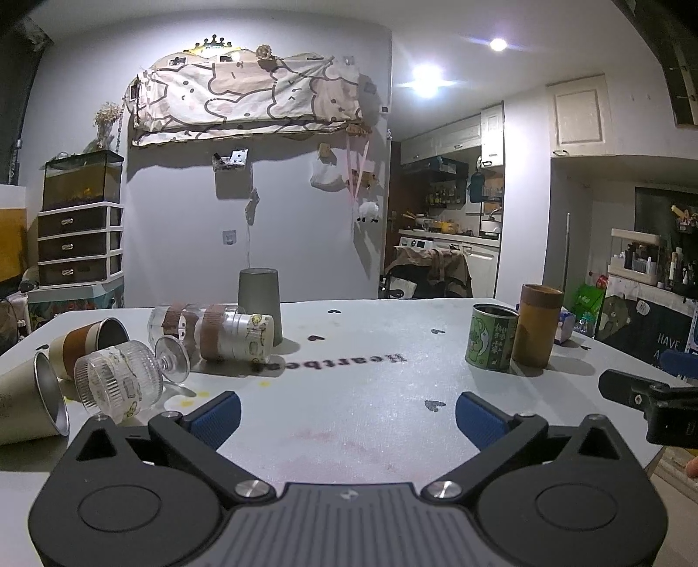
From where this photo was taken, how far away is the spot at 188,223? The spot at 188,223 is at a depth of 1158 mm.
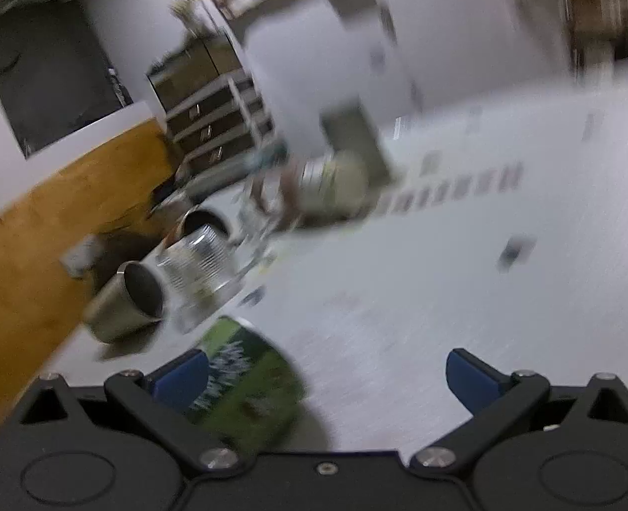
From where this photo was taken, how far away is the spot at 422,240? The spot at 422,240 is at a depth of 327 mm.
